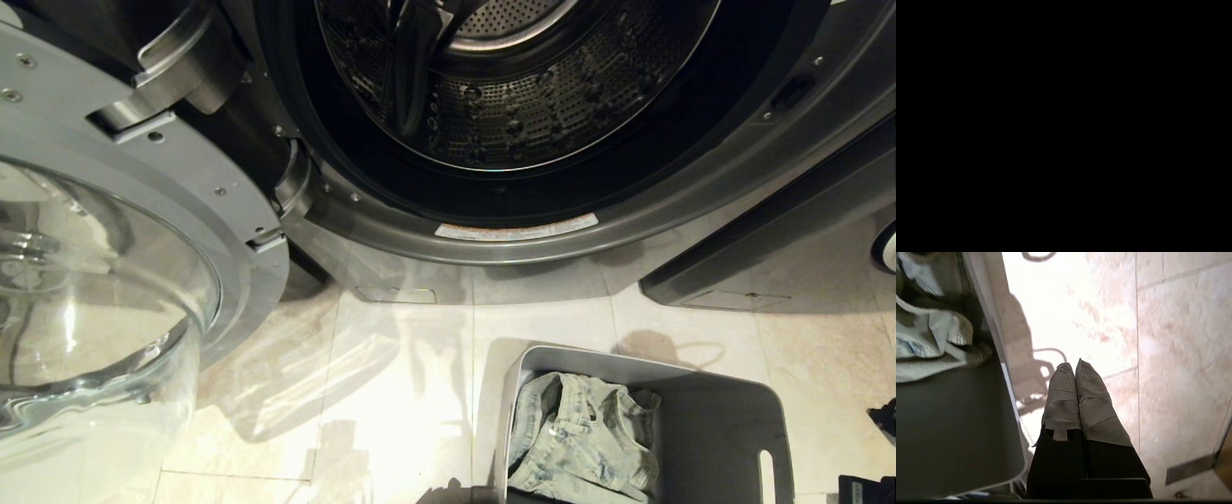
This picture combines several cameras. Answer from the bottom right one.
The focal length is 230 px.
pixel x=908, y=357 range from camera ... 37 centimeters
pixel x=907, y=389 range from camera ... 37 centimeters
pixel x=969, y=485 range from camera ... 25 centimeters
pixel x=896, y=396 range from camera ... 36 centimeters
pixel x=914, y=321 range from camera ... 33 centimeters
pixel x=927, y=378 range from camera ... 39 centimeters
